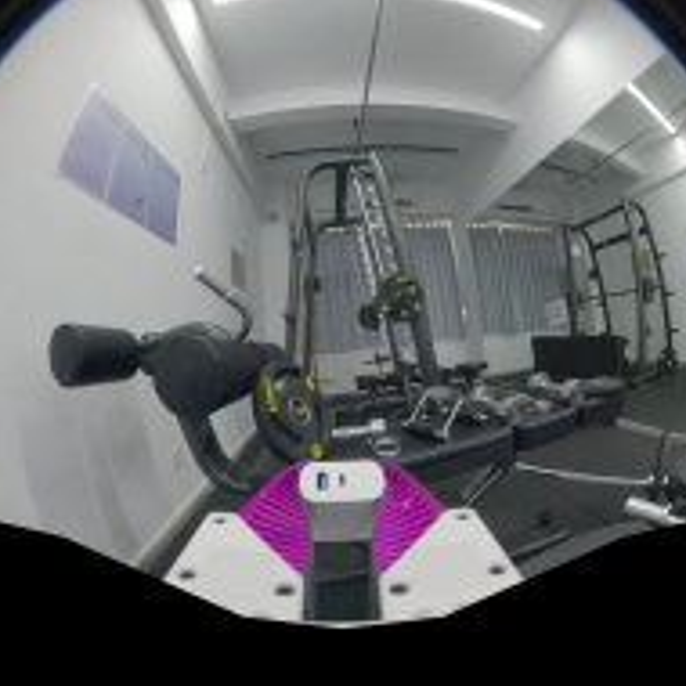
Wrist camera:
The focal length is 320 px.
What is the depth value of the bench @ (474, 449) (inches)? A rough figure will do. ~26 in
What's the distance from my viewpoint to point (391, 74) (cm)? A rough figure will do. ~201 cm
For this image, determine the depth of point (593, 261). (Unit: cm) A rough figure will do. ~371 cm
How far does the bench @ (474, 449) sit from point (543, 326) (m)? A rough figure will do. ~4.99 m
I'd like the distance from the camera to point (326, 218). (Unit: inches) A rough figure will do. ~155 in
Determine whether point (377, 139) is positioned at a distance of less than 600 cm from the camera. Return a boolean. true
